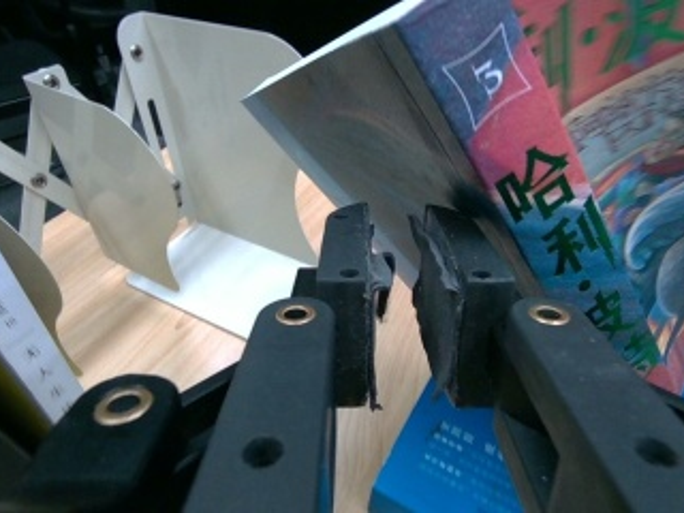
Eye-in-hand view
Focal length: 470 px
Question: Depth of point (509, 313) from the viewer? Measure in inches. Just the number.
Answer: 3.0

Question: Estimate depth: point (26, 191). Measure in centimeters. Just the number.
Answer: 29.3

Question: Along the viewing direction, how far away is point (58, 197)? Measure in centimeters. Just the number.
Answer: 30.8

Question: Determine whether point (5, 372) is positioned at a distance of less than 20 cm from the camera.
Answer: yes

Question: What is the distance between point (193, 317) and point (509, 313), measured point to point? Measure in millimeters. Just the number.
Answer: 291

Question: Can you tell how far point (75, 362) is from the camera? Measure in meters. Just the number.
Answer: 0.305

